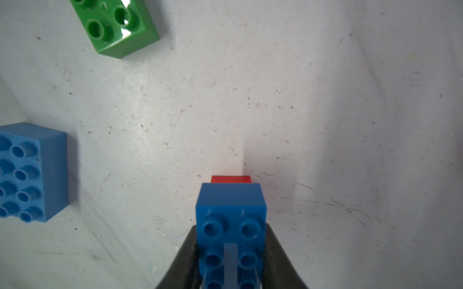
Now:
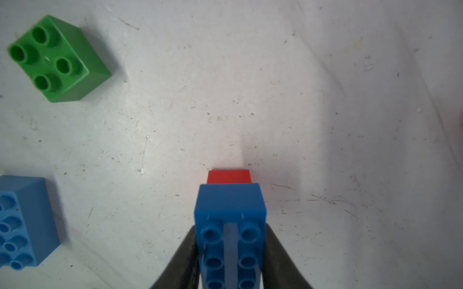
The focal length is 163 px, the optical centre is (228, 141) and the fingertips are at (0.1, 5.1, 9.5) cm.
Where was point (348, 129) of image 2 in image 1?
[380, 141]
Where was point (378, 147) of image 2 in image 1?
[404, 163]
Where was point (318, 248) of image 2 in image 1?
[324, 253]
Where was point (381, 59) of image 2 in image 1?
[429, 76]
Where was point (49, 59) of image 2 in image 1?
[107, 6]
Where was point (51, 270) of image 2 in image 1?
[54, 229]
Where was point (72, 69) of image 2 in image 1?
[130, 21]
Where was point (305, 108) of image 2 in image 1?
[344, 112]
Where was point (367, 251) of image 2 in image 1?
[370, 264]
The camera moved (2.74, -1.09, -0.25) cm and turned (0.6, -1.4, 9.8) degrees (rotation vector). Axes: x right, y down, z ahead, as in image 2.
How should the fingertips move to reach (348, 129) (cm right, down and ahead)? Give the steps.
Same point in image 1: (380, 141)
Lens distortion: small
With the camera's turn undone = (380, 141) rotated by (-0.6, 1.4, -9.8) degrees = (385, 116)
Shift in x = 385 - 348 = 37 px
Pixels from centre = 385 - 228 = 157 px
Depth = (focal length * move right - pixels from centre * move ahead) / shift = (163 * 2.74 - 157 * (-0.25)) / 37 = (446.62 - (-39.25)) / 37 = 485.87 / 37 = 13.1 cm
Right of the camera ≈ 9.6 cm
Down from the camera ≈ -0.8 cm
Offset = (right, down, depth) - fingertips = (9.6, -0.8, 13.1) - (0.1, 5.1, 9.5) = (9.5, -5.9, 3.6) cm
Between the fingers? no
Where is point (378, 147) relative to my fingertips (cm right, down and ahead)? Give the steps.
Same point in image 1: (404, 163)
Lens distortion: small
With the camera's turn undone = (404, 163) rotated by (-0.6, 1.4, -9.8) degrees = (414, 134)
Shift in x = 414 - 378 = 36 px
Pixels from centre = 414 - 228 = 186 px
Depth = (focal length * move right - pixels from centre * move ahead) / shift = (163 * 2.74 - 186 * (-0.25)) / 36 = (446.62 - (-46.5)) / 36 = 493.12 / 36 = 13.7 cm
Right of the camera = (x - centre x) * depth / focal length = (378 - 228) * 13.7 / 163 = 12.6 cm
Down from the camera = (y - centre y) * depth / focal length = (147 - 141) * 13.7 / 163 = 0.5 cm
Offset = (right, down, depth) - fingertips = (12.6, 0.5, 13.7) - (0.1, 5.1, 9.5) = (12.5, -4.6, 4.2) cm
Between the fingers? no
